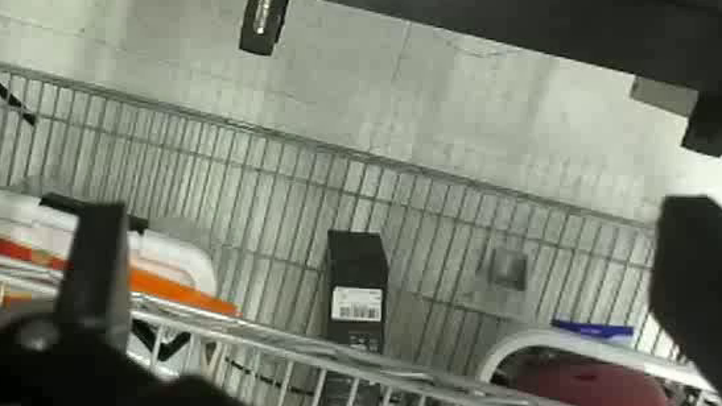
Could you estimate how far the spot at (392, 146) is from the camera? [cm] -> around 142.2 centimetres
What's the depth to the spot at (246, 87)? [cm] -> around 139.6 centimetres
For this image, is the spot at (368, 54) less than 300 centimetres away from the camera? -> yes
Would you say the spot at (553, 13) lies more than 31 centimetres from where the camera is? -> yes
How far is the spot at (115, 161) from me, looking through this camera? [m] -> around 1.398 metres
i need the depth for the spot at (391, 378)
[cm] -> around 62.3 centimetres
